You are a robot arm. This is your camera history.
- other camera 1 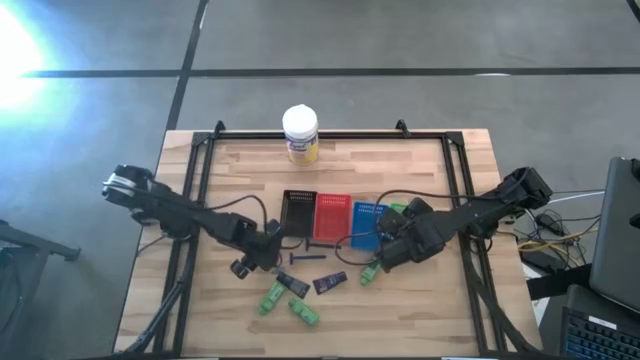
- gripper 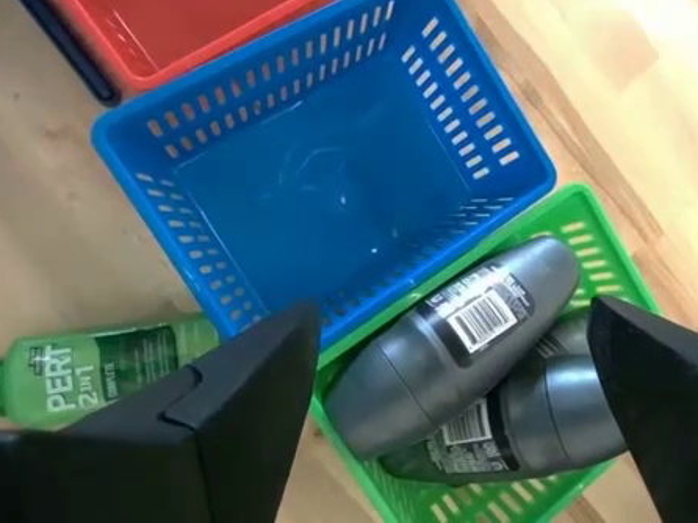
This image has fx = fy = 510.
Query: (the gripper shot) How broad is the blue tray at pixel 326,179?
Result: 15.2 centimetres
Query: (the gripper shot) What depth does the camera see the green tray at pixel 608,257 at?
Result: 23.9 centimetres
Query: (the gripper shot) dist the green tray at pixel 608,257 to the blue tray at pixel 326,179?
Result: 14.1 centimetres
